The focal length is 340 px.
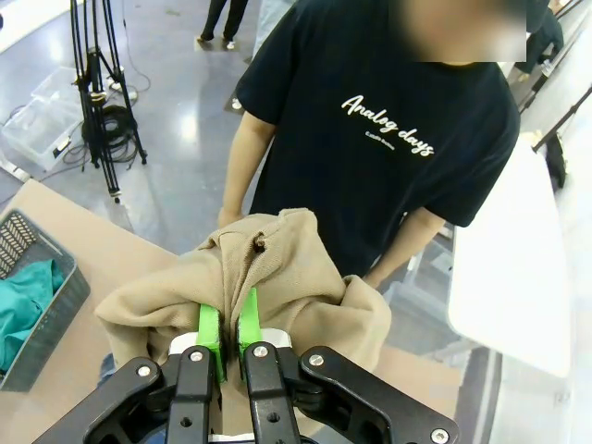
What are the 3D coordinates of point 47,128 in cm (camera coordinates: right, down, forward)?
(-164.9, -67.1, 173.4)

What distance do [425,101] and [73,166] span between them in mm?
1983

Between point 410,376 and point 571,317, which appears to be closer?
point 410,376

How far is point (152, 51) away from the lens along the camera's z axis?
2.362 metres

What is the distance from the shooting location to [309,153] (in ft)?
1.813

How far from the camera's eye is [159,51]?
2381 millimetres

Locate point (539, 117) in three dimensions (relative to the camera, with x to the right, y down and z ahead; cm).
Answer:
(217.5, -99.6, 231.1)

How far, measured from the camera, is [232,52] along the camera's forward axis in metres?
2.565

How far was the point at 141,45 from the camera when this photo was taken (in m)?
2.379

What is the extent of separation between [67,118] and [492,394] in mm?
3068

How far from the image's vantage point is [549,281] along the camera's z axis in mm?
955

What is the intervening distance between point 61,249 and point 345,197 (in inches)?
20.56

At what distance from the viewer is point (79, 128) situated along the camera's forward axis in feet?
5.990

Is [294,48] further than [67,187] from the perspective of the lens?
No

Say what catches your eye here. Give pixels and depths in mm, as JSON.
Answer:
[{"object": "black tee", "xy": [388, 140], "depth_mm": 467}]

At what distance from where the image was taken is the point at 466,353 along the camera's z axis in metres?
1.669

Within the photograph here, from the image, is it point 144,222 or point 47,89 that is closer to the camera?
point 144,222

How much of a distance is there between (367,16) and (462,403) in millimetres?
1919
